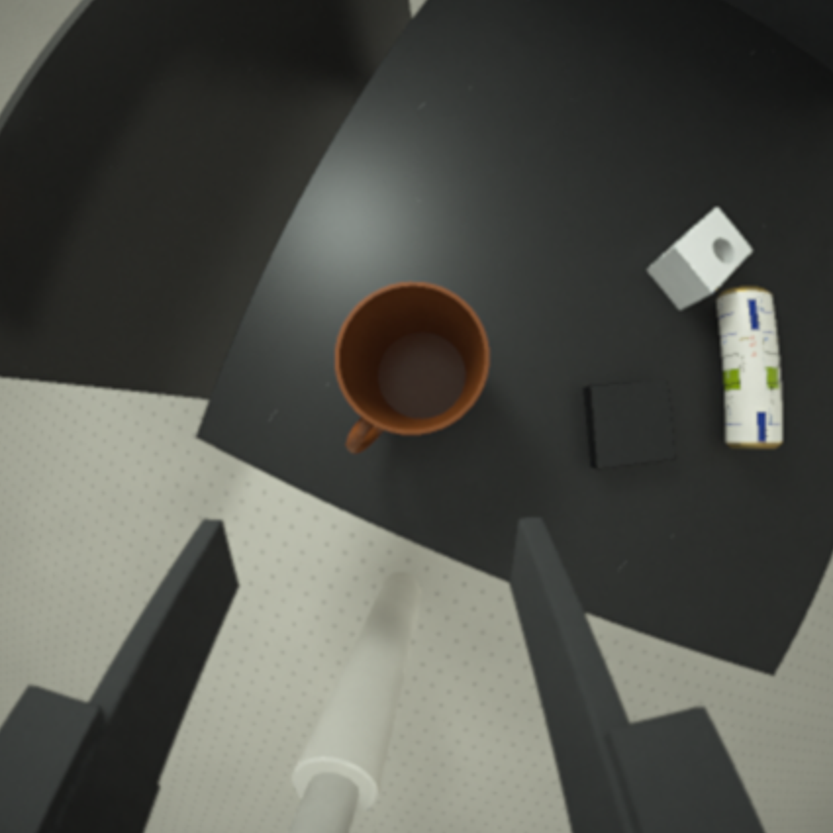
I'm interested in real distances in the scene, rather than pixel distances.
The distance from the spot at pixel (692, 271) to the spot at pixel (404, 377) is 25.0 cm.
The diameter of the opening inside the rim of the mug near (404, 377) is 8.8 cm.
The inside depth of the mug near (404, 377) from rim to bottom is 10.0 cm.
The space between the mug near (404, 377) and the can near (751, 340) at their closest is 22.0 cm.
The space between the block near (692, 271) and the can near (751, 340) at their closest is 1.2 cm.
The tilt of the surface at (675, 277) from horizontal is 90 degrees.
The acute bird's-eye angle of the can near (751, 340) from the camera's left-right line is 89 degrees.
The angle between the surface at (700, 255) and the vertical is 89 degrees.
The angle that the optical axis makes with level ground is 86 degrees.
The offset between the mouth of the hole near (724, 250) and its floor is 1.9 cm.
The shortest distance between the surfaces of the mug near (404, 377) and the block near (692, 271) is 17.8 cm.
